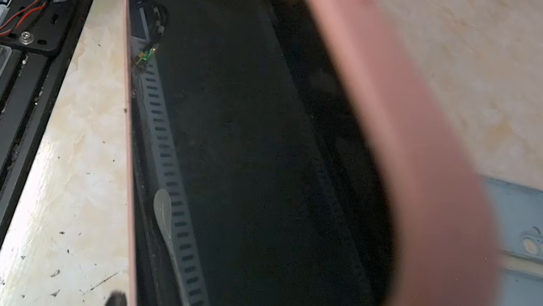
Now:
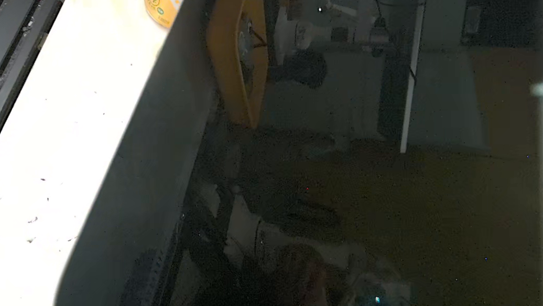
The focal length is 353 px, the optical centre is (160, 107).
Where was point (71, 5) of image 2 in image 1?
[74, 70]
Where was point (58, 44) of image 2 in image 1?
[66, 106]
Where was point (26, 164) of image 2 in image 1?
[45, 220]
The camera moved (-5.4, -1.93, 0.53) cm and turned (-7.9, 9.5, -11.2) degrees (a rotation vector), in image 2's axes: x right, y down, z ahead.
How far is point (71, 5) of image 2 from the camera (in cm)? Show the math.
Same point in image 1: (74, 70)
Lens distortion: small, but non-square pixels can throw off triangulation
Depth by eye ≈ 36.1 cm
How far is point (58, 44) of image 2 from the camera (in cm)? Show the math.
Same point in image 1: (66, 106)
Lens distortion: small
Corrected for the turn = (66, 106) rotated by (7.9, -9.5, 11.2) degrees = (5, 30)
Parallax in x = 5 - 58 = -53 px
Pixels from centre = 5 - 160 = -155 px
Depth = (focal length * move right - pixels from centre * move ahead) / parallax = (353 * (-5.4) - (-155) * 0.53) / (-53) = (-1906.2 - (-82.15)) / (-53) = -1824.05 / (-53) = 34.4 cm
